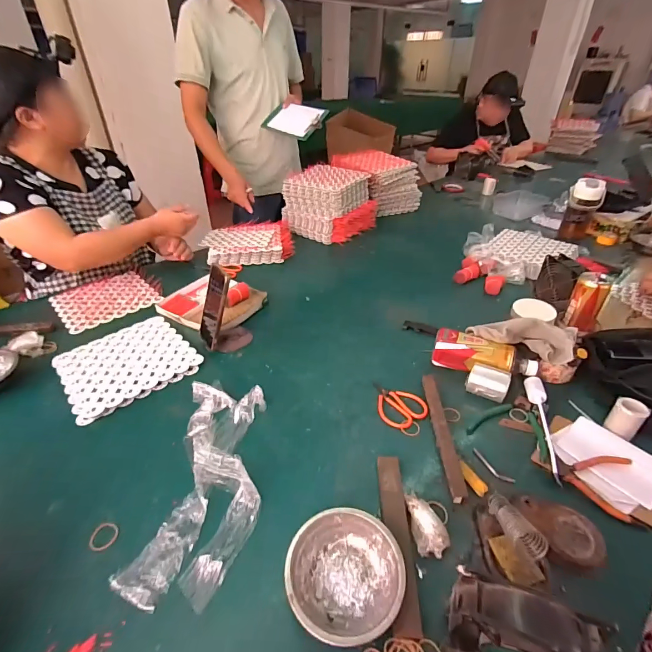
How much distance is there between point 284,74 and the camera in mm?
1354

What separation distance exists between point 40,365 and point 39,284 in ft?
1.381

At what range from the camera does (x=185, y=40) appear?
1.180 m

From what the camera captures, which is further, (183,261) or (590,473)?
(183,261)

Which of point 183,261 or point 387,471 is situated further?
point 183,261

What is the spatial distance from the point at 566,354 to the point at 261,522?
54.7cm

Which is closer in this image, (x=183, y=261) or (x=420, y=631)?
(x=420, y=631)

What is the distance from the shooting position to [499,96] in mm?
2125

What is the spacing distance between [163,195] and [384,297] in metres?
1.838

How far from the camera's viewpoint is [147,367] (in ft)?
2.323

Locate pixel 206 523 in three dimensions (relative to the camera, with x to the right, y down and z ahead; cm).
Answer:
(-15.5, 25.7, 47.0)

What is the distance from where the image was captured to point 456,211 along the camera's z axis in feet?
4.798

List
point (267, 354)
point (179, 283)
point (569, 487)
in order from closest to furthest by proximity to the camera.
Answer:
point (569, 487) → point (267, 354) → point (179, 283)

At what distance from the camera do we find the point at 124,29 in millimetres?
1714

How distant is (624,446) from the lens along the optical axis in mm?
553

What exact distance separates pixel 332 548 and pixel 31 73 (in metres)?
1.184

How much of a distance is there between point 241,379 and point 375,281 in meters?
0.506

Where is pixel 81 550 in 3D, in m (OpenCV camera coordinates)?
(-0.308, 0.282, 0.456)

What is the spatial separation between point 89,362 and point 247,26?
122.1cm

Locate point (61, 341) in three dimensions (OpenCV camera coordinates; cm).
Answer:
(-58.4, 3.4, 80.1)

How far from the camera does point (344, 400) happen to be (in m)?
0.655

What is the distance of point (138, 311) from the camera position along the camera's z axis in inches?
34.98

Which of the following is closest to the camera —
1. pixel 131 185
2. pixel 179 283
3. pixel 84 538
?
pixel 84 538
